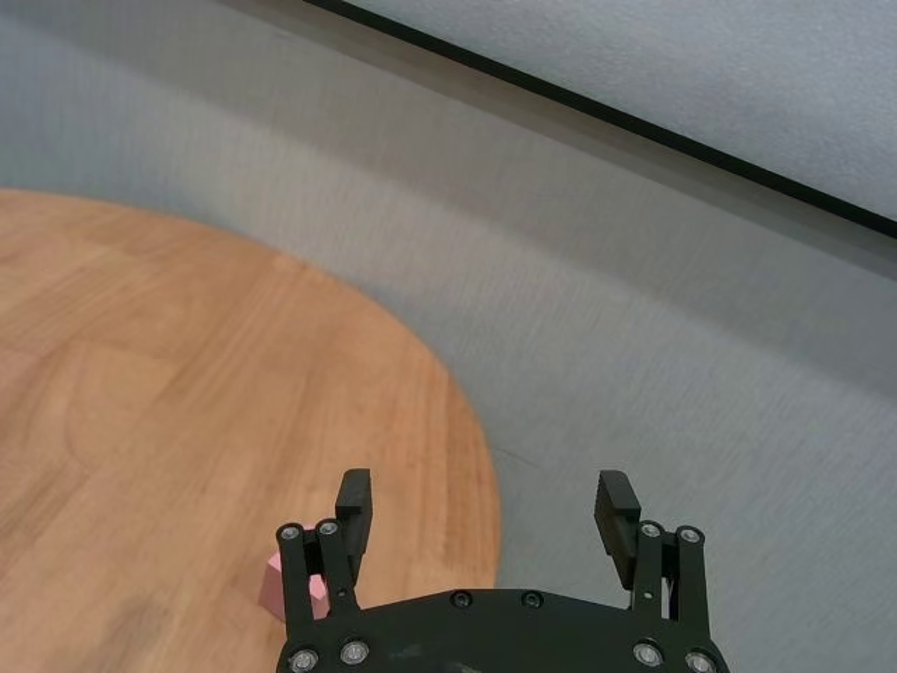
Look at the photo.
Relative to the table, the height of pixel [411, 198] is 10.9 centimeters.
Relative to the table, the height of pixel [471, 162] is 16.2 centimeters.
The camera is 25.1 centimeters above the table.
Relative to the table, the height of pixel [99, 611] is 0.0 centimeters.
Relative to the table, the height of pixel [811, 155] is 26.7 centimeters.
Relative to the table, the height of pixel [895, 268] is 21.4 centimeters.
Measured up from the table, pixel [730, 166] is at 24.0 centimeters.
